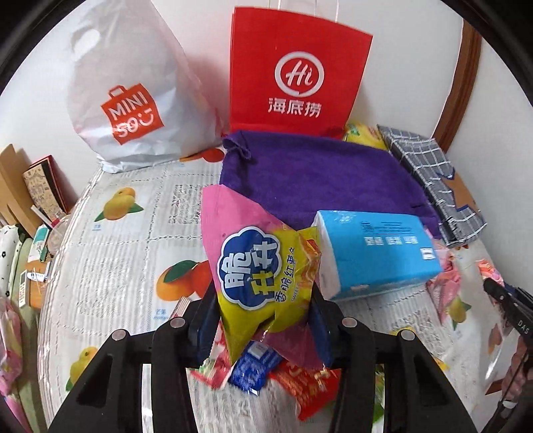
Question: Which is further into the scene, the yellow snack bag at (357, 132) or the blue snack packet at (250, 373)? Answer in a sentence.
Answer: It would be the yellow snack bag.

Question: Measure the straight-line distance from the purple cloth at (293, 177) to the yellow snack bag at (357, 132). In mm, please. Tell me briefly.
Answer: 220 mm or so.

